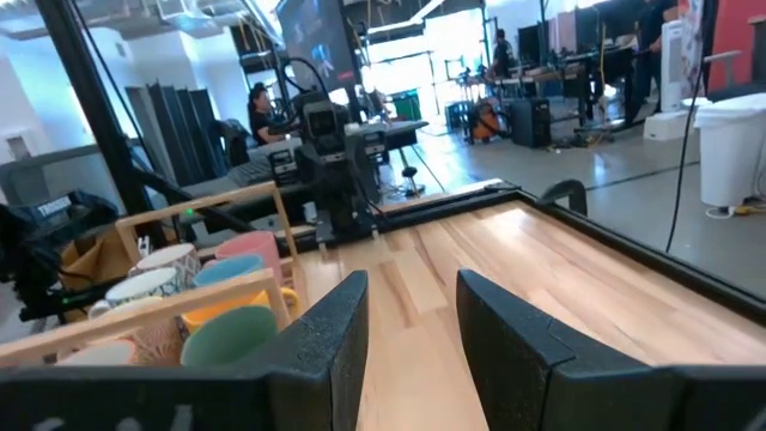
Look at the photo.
[request] The gripper needs to line up with the green mug; what side-to-side move does that take?
[reply] left 15.8 centimeters
[request] From this vantage point, how far off is the green mug?
[reply] 37.9 centimeters
